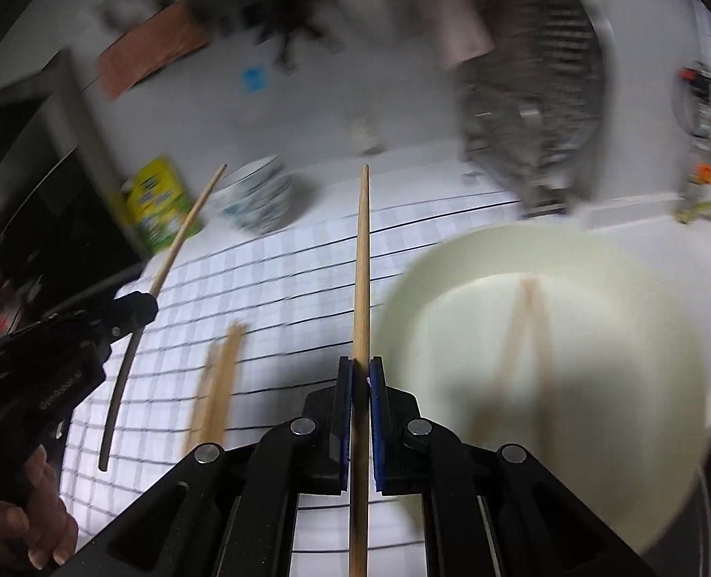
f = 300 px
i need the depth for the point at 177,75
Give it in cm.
~35.4 cm.
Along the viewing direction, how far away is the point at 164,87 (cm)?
~36.4 cm.
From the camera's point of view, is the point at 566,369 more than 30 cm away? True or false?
False.
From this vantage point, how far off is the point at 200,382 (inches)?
~11.8 in.
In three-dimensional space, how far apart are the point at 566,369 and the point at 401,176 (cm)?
~42.7 cm.
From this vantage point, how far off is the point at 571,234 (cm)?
~23.4 cm.
